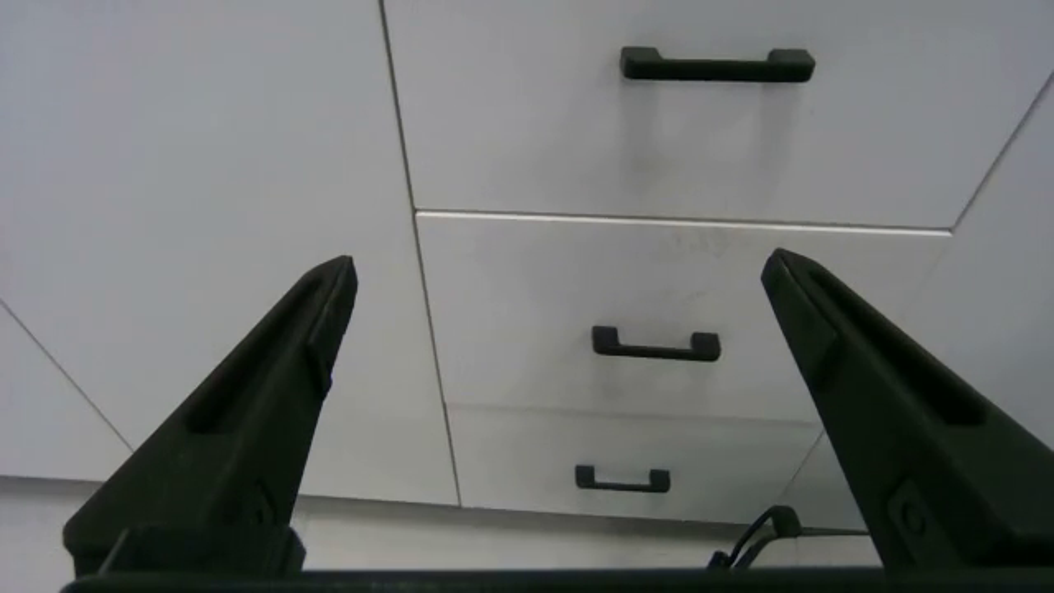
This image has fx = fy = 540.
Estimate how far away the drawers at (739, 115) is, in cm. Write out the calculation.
Real size: about 36.7 cm
Endpoints: (404, 115), (1023, 115)
Size in the image = 1023 - 404 = 619 px
Distance from the camera = focal length * real size / size in the image = 540 * 36.7 / 619 = 32.0 cm
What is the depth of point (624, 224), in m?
0.371
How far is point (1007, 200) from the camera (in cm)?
34.7
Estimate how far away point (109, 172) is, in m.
0.365
